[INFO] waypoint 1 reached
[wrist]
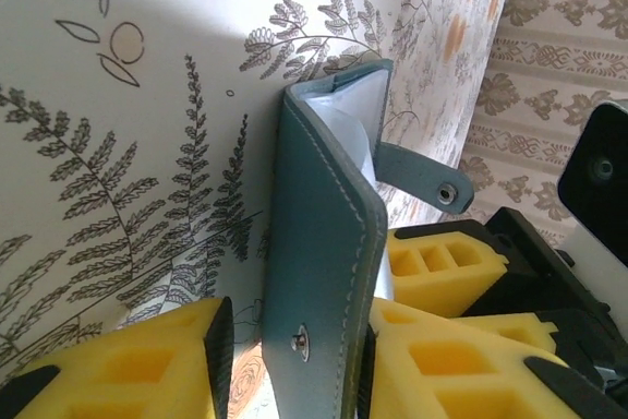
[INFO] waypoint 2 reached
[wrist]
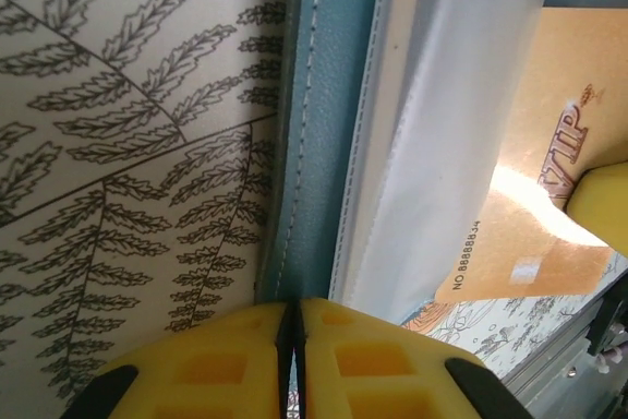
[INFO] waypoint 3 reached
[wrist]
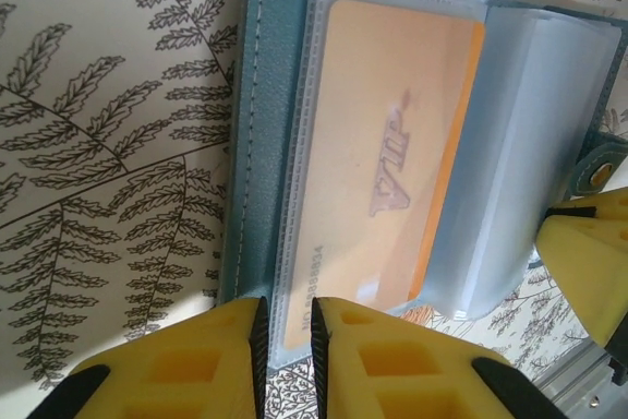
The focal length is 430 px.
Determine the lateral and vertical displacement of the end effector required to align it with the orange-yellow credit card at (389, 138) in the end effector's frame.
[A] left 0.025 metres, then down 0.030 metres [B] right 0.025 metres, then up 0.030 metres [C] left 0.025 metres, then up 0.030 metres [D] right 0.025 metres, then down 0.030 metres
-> B
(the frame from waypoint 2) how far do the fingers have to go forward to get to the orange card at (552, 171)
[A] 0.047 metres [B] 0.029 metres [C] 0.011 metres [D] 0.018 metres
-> B
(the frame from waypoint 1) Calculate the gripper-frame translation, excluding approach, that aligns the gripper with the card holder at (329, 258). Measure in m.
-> Right 0.008 metres, then up 0.015 metres.
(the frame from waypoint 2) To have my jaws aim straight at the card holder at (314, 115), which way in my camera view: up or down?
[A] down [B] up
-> B
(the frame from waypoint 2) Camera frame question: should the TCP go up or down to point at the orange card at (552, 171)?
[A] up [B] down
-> A
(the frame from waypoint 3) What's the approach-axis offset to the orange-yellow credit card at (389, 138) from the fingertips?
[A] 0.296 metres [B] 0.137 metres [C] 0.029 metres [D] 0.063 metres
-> C
